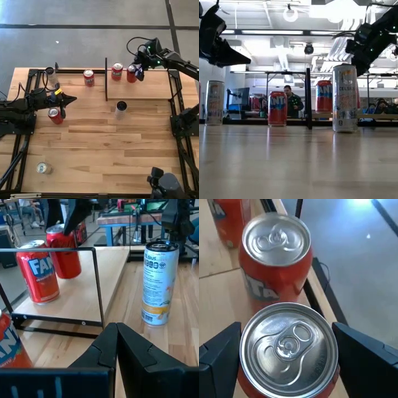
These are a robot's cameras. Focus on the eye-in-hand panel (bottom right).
Lateral shift needed to align the end effector with the orange Fanta can at (x=276, y=254) in mm? Just the number. Positive means right. -9
Report fingertip-to-red beverage can at (x=287, y=348) range. Measure in mm. Just the number. 17
What distance along the pointing axis separates the jaws from the orange Fanta can at (x=276, y=254) in mm? Just the number. 45
Find the gripper-frame vertical offset from the pointing axis to the orange Fanta can at (x=276, y=254). Measure in mm. Just the number. Count down as positive. -39
